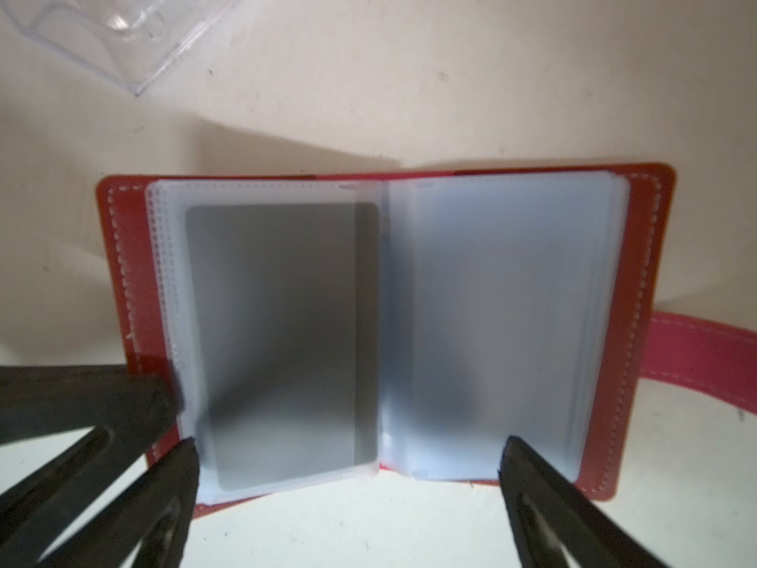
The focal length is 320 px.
An arm moving in from the image's right side grabs the first object it reaches horizontally. Which is it, the dark grey credit card seen at (281, 339) or the facing sleeve seen at (497, 320)?
the facing sleeve
Quick one: tapping the facing sleeve seen at (497, 320) to move it nearer the dark grey credit card seen at (281, 339). right or left side, as seen in the image?
right
To keep a napkin apart from the card holder seen at (641, 275), which side of the photo, right or left, should it be placed on?
left
For the longest reach from an image edge to the card holder seen at (641, 275), should the arm enter from the left or right edge?
left
